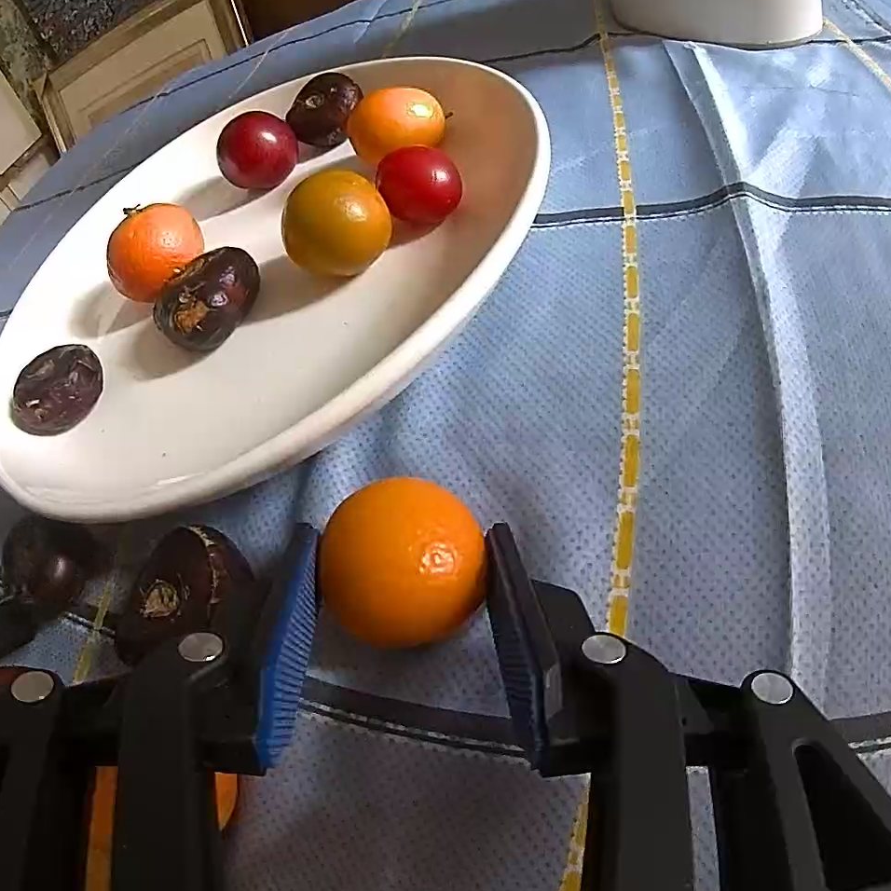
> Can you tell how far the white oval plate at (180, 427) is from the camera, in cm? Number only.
18.5
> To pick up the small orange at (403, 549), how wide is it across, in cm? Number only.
3.3
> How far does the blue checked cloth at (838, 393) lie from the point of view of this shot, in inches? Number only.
4.7
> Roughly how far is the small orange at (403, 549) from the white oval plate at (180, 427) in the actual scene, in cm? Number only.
11.1
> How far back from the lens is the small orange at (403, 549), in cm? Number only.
10.6
